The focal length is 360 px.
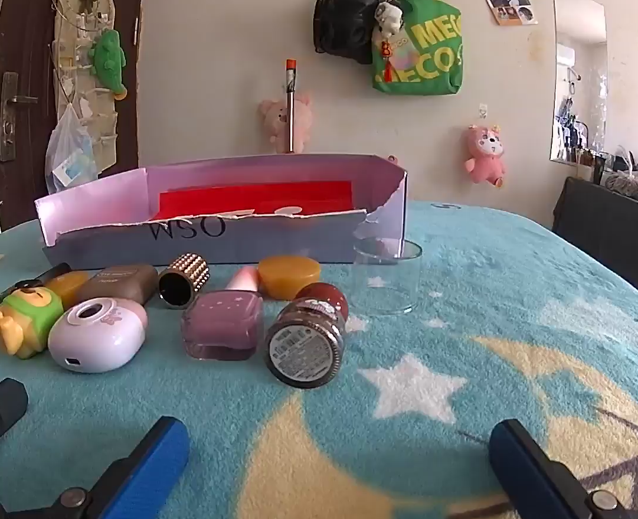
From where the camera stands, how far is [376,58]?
1093 mm

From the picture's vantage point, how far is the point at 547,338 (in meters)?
0.156

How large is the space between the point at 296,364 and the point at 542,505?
0.315 ft

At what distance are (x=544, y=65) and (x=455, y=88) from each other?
1.638 feet

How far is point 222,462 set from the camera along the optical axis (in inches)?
3.82

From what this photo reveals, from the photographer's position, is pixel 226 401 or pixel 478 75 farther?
pixel 478 75

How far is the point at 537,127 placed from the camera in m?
1.237

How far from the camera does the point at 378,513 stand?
0.079 m

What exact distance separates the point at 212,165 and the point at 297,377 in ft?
1.253

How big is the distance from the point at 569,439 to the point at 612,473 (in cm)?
2.2

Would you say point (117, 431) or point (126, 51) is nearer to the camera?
point (117, 431)

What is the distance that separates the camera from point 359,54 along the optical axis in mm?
1137

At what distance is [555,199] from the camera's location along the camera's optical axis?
1.323 meters

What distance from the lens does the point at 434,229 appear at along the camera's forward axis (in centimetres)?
35.9

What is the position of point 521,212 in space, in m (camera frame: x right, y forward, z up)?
(0.845, 1.356, 0.229)

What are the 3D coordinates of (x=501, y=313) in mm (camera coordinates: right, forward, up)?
(105, 188, -28)

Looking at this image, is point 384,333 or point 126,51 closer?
point 384,333

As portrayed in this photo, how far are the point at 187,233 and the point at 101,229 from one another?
0.237 ft

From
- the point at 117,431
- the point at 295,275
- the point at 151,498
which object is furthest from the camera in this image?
the point at 295,275

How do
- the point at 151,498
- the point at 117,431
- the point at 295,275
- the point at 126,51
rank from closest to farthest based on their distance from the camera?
the point at 151,498 < the point at 117,431 < the point at 295,275 < the point at 126,51

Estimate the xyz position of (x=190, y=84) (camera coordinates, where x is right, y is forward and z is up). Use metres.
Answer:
(-0.522, 1.298, 0.734)

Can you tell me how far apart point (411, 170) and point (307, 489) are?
1.379 m

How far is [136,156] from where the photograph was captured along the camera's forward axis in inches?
54.66
